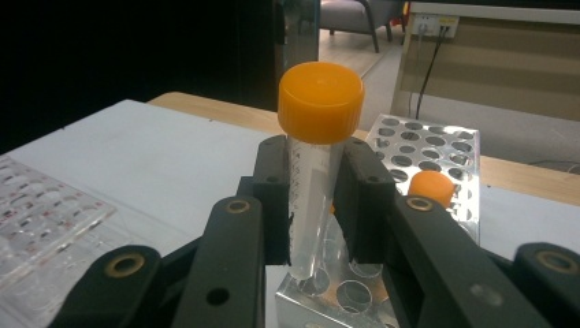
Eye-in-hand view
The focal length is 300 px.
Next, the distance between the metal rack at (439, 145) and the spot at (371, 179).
23.8 cm
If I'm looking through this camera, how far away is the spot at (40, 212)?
22.4 cm
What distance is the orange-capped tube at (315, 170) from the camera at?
8.2 cm
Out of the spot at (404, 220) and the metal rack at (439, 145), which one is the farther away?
the metal rack at (439, 145)
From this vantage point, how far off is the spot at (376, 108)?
212.7 cm
